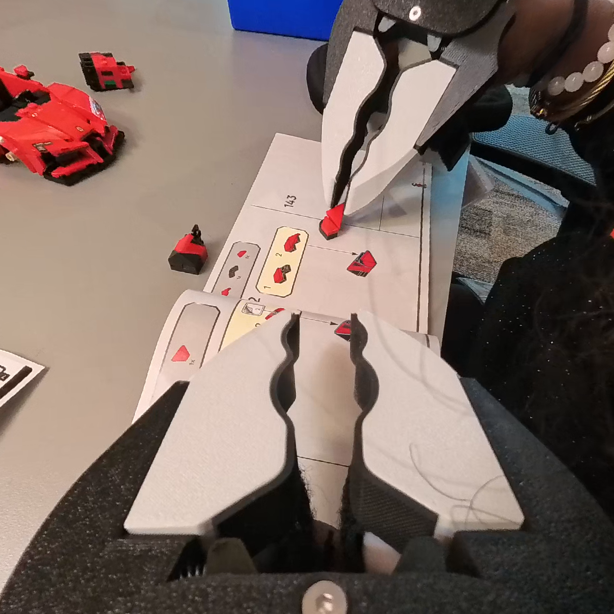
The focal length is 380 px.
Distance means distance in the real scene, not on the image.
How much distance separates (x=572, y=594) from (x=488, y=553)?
0.037ft

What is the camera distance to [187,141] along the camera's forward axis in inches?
12.04

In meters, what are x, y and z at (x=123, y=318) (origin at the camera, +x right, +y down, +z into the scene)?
(-0.096, 0.008, 0.206)

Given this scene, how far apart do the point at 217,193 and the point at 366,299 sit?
130mm

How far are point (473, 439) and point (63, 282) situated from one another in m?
0.224

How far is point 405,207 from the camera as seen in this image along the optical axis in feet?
0.904

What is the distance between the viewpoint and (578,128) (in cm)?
27.4

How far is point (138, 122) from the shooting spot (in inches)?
12.45

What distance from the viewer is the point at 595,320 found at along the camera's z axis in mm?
208

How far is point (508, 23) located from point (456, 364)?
180mm

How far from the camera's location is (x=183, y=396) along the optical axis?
90 millimetres

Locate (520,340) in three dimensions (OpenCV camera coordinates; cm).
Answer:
(13.9, 2.3, 23.9)

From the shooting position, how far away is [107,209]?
256 millimetres

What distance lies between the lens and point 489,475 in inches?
2.62

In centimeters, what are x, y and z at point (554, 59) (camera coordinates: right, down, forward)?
(15.4, -15.1, 24.5)

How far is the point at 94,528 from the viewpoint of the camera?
62mm
